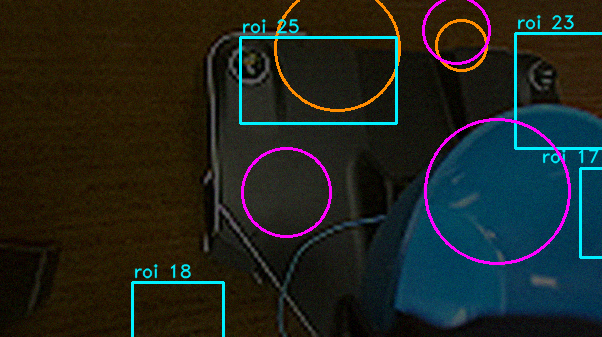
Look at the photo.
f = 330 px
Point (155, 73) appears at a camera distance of 27.4 inches.
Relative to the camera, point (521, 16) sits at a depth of 37.4 inches.
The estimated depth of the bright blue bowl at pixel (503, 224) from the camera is 7.4 inches.
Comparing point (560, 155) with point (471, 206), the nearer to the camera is point (560, 155).
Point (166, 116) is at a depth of 27.6 inches.
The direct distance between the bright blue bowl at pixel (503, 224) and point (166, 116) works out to 26.4 inches.
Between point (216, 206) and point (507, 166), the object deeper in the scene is point (216, 206).
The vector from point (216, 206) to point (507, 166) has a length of 12.8 inches.
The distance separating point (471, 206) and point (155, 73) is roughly 27.1 inches.
